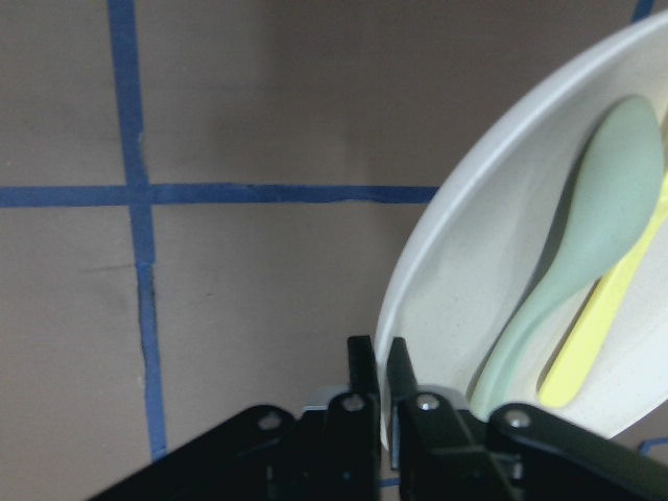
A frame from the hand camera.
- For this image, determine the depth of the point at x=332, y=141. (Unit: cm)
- approximately 23.7 cm
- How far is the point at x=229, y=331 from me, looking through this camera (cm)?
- approximately 27.5 cm
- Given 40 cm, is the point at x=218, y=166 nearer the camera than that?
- yes
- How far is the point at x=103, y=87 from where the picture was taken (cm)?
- approximately 20.2 cm
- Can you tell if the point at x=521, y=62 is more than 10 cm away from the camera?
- yes
